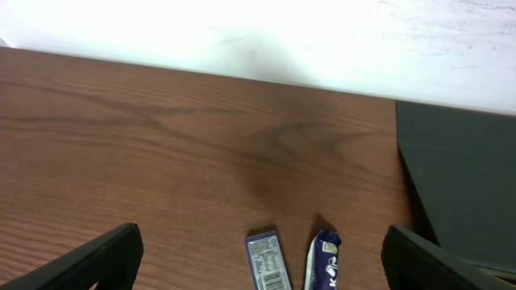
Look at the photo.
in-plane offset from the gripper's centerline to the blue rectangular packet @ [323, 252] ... right 2.8 inches, down 6.5 inches
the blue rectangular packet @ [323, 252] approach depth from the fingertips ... 5.5 inches
